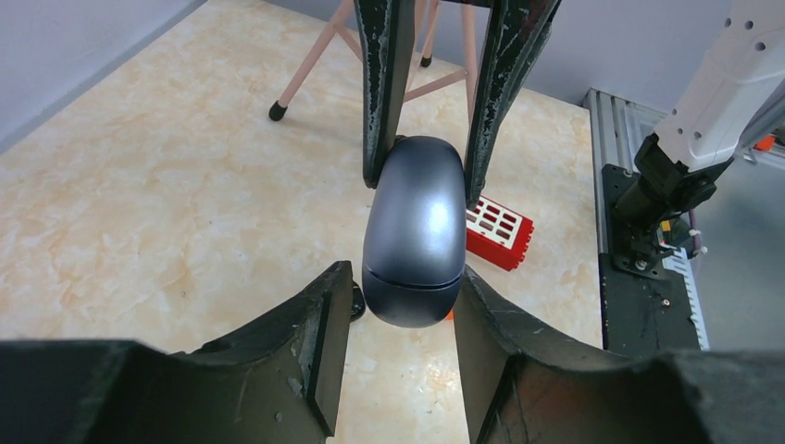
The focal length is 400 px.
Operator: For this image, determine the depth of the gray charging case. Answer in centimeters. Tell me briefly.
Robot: Looks like 10.7 cm.
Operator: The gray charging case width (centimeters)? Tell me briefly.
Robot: Around 2.8 cm, I'd say.
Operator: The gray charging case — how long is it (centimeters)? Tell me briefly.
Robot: Around 5.7 cm, longest side.
